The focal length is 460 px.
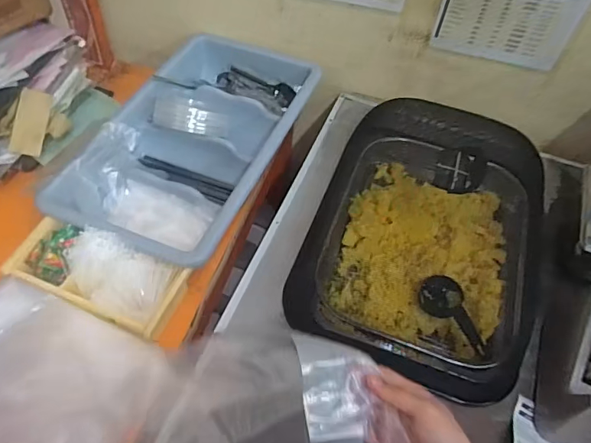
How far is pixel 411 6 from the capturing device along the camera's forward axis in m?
0.763

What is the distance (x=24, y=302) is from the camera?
610 millimetres

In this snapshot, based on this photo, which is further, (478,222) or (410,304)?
(478,222)

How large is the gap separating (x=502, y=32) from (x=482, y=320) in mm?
460

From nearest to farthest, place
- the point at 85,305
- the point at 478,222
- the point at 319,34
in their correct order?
the point at 85,305
the point at 478,222
the point at 319,34

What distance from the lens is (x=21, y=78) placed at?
74.0 cm

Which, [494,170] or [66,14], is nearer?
[494,170]

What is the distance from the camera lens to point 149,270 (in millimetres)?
616

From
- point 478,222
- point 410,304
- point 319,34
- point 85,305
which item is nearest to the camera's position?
point 85,305

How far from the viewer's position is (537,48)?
0.738 metres

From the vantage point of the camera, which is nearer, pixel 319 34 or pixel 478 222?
pixel 478 222

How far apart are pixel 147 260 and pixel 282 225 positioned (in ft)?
0.723

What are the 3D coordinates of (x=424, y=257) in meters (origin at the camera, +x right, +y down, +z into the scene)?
(0.184, 0.051, 0.659)

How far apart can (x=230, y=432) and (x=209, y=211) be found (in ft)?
1.167

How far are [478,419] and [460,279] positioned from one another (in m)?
0.182

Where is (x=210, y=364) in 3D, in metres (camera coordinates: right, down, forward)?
(-0.108, 0.182, 0.573)

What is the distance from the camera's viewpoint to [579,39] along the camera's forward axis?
0.706 m

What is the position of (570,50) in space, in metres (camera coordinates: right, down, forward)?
(0.424, -0.265, 0.721)

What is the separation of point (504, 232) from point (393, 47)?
1.264ft

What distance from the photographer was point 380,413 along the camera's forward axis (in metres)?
0.412

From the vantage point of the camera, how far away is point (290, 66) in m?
0.870

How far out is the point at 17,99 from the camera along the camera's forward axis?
0.735 m

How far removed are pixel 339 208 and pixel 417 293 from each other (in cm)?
16.5
